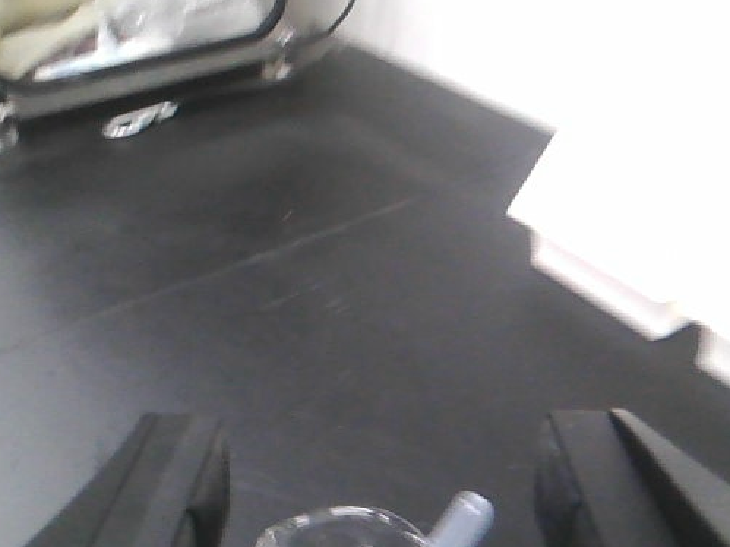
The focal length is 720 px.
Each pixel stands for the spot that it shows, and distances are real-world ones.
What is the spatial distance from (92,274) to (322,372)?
0.240 m

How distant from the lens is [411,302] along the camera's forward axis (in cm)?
58.7

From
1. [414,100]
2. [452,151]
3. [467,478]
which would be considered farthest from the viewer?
[414,100]

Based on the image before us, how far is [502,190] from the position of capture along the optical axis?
0.717 m

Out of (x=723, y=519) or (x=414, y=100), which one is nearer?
(x=723, y=519)

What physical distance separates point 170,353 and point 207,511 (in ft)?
1.538

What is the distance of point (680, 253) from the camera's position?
1.606 ft

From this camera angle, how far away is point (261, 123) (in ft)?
2.809

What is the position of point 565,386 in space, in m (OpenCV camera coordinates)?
(0.141, 0.080, 0.507)

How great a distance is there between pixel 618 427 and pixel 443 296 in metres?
0.490

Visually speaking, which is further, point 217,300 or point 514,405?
point 217,300

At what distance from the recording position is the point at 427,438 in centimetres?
47.6

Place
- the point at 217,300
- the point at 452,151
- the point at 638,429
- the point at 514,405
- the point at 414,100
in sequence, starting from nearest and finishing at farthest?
the point at 638,429, the point at 514,405, the point at 217,300, the point at 452,151, the point at 414,100

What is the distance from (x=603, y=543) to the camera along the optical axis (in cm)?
8.4

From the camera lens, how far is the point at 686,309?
481mm

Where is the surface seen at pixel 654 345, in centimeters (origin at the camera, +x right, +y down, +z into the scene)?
(21.6, 5.4, 53.6)

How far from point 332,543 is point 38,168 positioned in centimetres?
56.9

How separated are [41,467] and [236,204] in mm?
324

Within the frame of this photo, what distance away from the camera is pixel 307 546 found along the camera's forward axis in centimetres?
41.7

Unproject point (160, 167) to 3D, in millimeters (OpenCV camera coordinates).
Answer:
(-219, -114, 783)

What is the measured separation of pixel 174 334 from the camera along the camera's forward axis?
0.566 meters

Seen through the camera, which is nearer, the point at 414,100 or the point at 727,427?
the point at 727,427

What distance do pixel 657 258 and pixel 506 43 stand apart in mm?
413
